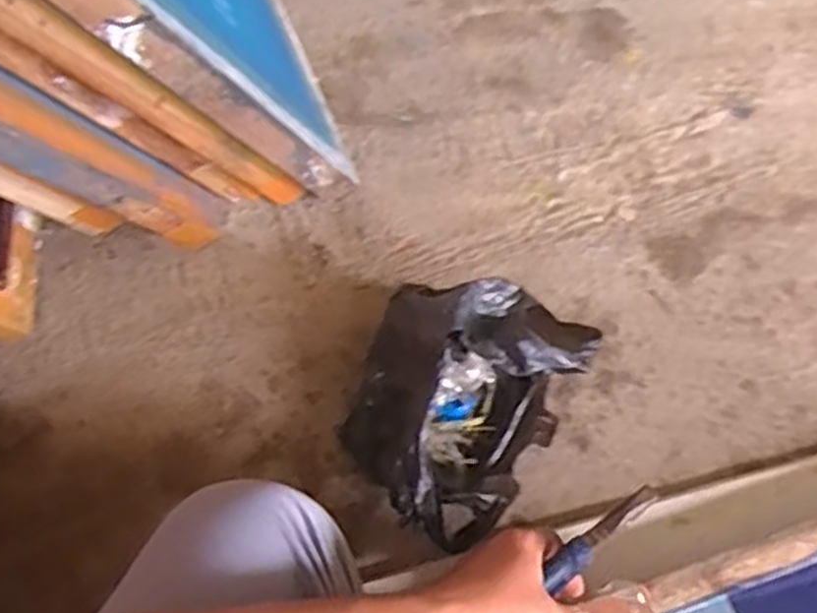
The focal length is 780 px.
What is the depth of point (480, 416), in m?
0.581
